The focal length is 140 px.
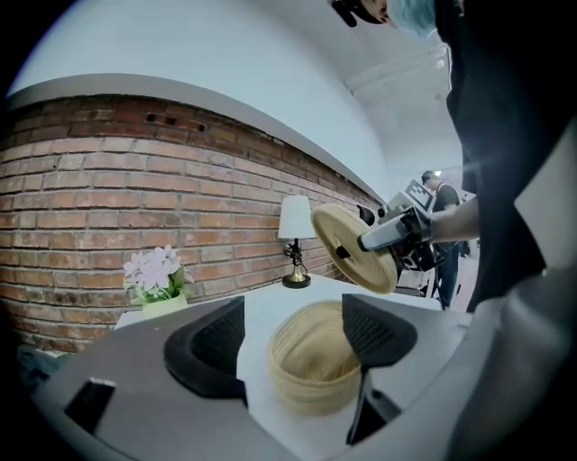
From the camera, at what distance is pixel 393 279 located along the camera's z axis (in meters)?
0.18

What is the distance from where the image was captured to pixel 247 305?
404 millimetres

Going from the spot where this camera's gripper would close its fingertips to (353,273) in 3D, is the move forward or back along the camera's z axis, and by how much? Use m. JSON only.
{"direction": "forward", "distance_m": 0.162}

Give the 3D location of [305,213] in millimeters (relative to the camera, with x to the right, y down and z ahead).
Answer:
(62, -66, 556)

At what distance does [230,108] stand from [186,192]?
1.124ft

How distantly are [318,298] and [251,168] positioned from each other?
1.923 ft

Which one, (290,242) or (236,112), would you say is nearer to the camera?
(236,112)

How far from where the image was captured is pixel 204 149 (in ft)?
1.33

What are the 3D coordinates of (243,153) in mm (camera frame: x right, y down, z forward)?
(-195, -323, 514)

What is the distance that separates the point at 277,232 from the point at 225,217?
24.4 cm

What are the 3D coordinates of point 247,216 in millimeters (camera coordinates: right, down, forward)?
(-171, -53, 530)

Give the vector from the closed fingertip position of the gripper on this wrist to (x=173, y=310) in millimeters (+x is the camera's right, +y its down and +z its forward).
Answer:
(-292, 143, 132)

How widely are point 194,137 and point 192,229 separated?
1.099 feet

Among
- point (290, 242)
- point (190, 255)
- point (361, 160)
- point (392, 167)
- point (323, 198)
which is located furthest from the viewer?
point (392, 167)

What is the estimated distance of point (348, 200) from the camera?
117.5cm

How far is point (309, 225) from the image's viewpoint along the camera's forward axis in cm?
56.1

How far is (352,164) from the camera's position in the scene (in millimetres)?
945

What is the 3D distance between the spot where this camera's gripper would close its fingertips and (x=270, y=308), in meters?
0.36

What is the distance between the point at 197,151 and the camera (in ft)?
1.28

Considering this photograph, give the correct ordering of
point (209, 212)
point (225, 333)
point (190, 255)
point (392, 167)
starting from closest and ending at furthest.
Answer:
point (225, 333) → point (190, 255) → point (209, 212) → point (392, 167)

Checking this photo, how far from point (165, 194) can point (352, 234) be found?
516 millimetres

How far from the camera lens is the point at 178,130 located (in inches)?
13.04

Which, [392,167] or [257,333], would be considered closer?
[257,333]

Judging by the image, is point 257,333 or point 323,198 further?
point 323,198

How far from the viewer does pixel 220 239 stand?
45.5cm

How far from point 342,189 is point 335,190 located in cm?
12.2

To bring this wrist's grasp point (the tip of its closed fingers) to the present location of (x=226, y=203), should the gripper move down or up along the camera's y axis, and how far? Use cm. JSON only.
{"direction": "up", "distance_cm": 14.9}
